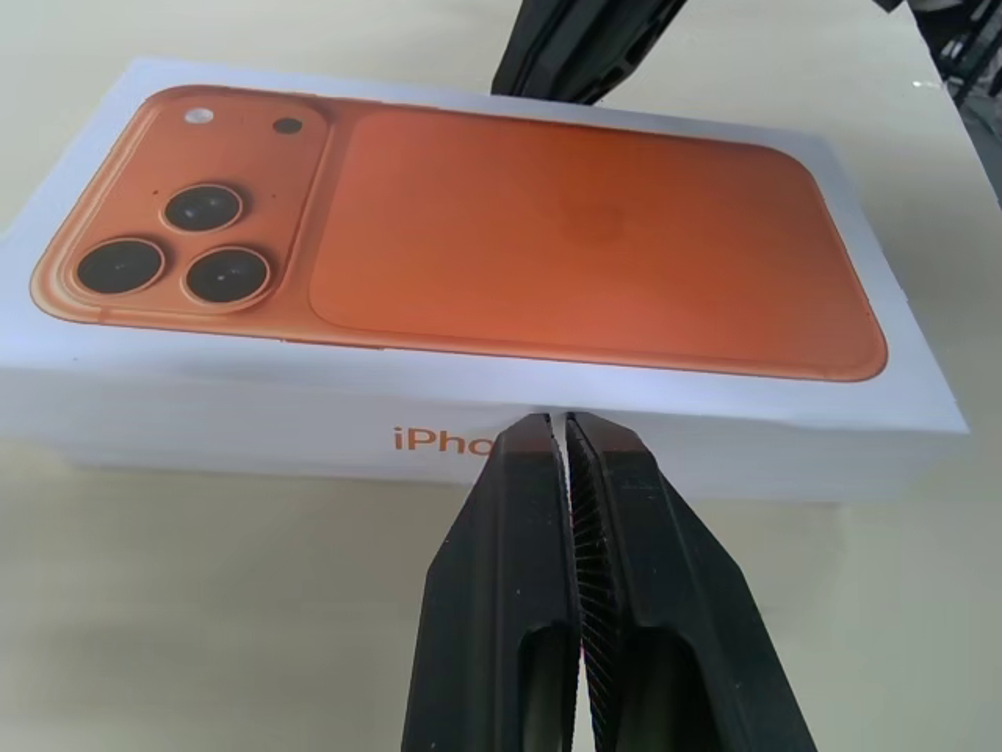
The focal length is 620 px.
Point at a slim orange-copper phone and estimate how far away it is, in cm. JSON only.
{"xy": [298, 218], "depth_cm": 12.1}
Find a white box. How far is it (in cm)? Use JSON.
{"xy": [808, 431], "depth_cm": 10.5}
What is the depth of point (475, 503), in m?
0.074
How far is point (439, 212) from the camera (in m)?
0.124
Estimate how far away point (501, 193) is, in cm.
12.9
